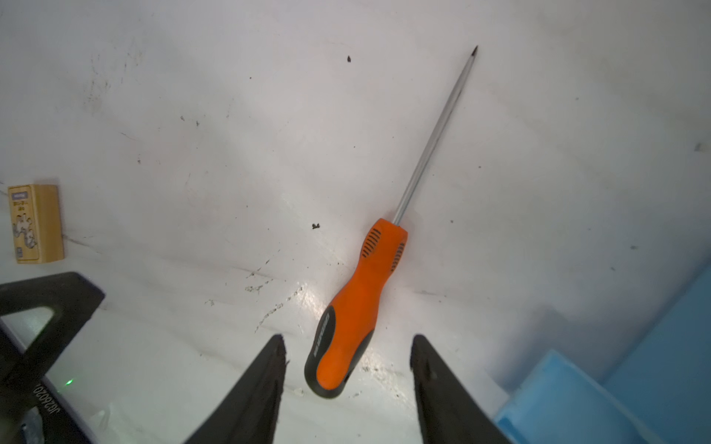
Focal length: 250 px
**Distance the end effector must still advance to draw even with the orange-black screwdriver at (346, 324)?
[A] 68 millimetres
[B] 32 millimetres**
B

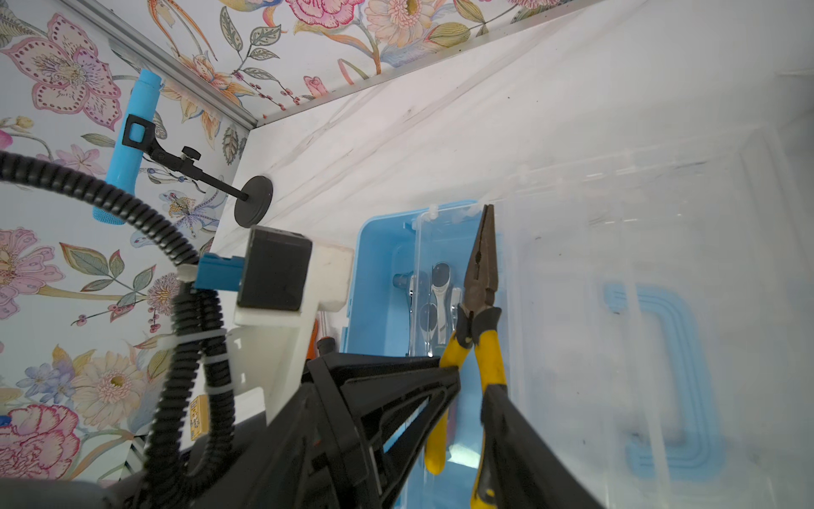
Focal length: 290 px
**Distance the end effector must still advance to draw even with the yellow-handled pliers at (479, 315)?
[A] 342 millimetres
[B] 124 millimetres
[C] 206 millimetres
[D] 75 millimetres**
D

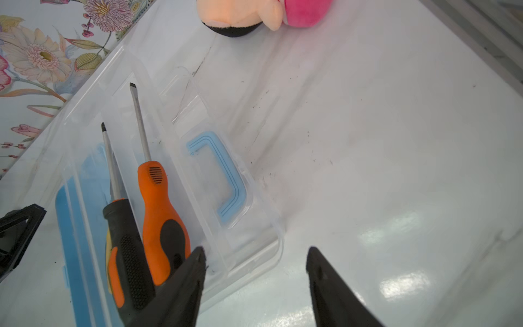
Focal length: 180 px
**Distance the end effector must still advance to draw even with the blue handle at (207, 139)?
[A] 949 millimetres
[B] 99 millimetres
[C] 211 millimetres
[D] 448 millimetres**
C

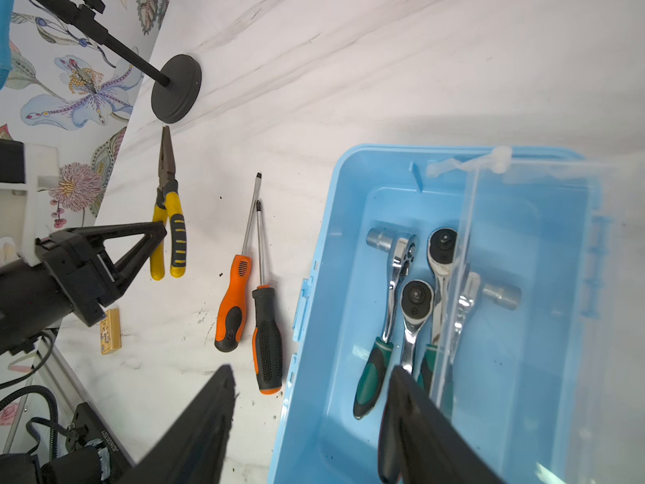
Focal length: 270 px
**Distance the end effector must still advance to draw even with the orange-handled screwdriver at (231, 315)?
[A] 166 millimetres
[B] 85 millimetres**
A

